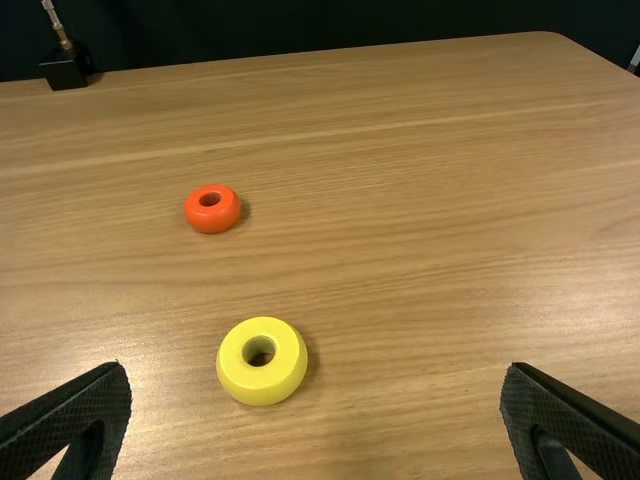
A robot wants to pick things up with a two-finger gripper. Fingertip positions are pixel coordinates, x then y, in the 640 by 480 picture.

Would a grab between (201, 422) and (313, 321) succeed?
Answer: Yes

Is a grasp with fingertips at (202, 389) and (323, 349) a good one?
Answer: Yes

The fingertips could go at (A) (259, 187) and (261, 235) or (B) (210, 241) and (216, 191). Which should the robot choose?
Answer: B

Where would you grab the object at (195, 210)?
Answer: [[174, 225], [254, 204]]

